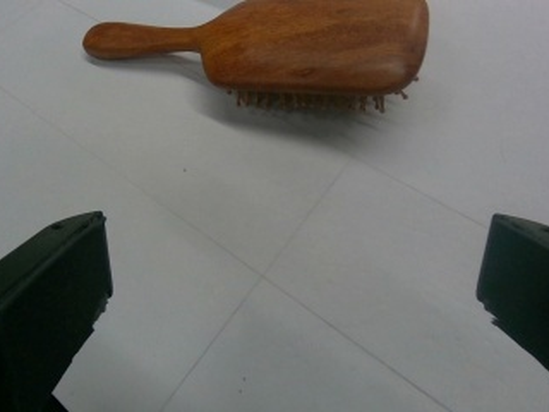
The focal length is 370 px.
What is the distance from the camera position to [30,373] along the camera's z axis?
6.1 centimetres

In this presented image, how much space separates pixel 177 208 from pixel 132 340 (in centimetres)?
7.7

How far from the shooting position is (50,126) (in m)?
0.254

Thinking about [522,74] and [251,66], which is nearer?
[251,66]

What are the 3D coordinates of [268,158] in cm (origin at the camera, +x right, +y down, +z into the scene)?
(-0.4, -3.0, 23.4)

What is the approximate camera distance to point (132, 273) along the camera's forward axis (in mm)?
205

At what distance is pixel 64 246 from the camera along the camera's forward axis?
71 mm

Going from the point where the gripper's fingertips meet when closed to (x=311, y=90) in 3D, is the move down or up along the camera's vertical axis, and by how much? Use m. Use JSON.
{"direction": "up", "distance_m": 0.070}

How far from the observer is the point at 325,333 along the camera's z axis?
0.616 ft

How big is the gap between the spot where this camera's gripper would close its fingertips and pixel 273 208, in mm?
106

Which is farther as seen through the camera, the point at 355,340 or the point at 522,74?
the point at 522,74

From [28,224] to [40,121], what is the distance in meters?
0.081

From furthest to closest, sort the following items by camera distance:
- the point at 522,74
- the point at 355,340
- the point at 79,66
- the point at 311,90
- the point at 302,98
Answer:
the point at 79,66 → the point at 522,74 → the point at 302,98 → the point at 311,90 → the point at 355,340

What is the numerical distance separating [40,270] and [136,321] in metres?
0.143

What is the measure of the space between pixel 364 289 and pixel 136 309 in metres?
0.121

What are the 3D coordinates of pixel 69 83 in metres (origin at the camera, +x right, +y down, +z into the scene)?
(-0.153, -0.092, 0.271)

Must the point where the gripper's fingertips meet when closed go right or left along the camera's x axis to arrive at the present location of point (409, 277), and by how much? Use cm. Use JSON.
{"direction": "right", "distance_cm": 6.6}

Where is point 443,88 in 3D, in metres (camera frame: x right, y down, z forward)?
(0.112, -0.078, 0.252)

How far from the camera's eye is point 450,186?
22.0 cm

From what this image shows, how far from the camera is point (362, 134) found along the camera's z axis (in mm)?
238

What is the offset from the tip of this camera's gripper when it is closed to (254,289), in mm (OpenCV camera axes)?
(-15, 38, 86)

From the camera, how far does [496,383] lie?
0.175 m

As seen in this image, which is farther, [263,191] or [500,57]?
[500,57]

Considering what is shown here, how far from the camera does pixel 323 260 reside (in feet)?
0.670

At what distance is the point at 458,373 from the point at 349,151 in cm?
13.1

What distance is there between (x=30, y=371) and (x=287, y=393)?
139mm

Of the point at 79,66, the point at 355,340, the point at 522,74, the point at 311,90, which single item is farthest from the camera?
the point at 79,66
